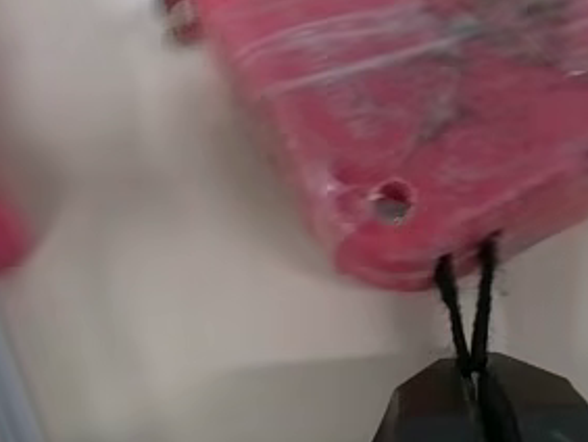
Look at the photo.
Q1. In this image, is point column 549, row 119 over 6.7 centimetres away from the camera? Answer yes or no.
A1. Yes.

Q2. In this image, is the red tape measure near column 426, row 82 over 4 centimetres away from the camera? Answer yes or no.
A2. Yes.

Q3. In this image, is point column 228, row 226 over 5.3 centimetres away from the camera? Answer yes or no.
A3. Yes.

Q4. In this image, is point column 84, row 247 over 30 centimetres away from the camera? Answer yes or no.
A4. No.

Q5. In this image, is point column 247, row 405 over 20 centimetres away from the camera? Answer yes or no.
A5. No.

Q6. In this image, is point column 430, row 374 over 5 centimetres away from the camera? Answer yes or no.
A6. Yes.

